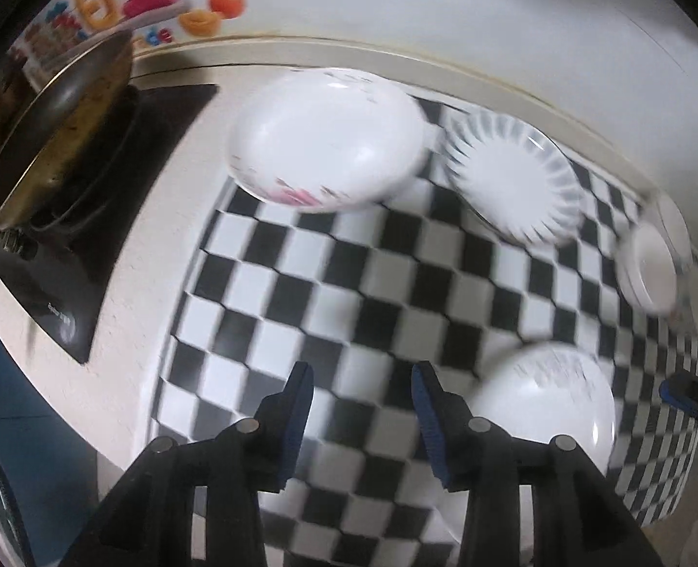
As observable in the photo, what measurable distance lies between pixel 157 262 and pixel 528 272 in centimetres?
51.4

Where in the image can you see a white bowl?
[548,408]

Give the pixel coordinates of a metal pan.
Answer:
(53,141)

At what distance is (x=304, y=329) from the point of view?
1.109ft

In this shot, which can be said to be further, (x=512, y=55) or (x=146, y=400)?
(x=146, y=400)

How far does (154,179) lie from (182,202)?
8.9 centimetres

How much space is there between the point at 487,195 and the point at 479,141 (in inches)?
3.83

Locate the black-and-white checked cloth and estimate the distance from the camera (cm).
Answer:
[339, 291], 34.8 cm

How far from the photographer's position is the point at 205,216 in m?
0.38

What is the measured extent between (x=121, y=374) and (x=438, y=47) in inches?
24.91

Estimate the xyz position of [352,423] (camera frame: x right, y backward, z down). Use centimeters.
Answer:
(0.3, -30.6, 15.5)

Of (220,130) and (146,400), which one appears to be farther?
(220,130)

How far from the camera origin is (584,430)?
0.897ft

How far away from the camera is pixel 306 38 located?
346 millimetres

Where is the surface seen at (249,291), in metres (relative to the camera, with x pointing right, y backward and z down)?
(-0.123, -0.353, 0.010)

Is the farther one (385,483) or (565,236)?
(565,236)

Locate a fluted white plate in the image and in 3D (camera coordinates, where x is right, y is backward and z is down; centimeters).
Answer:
(514,179), at (24.7, -37.9, -15.8)

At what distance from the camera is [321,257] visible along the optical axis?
36.1 cm

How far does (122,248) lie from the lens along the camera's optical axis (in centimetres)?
36.8

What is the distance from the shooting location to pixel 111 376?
1.055ft

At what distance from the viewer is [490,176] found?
381mm
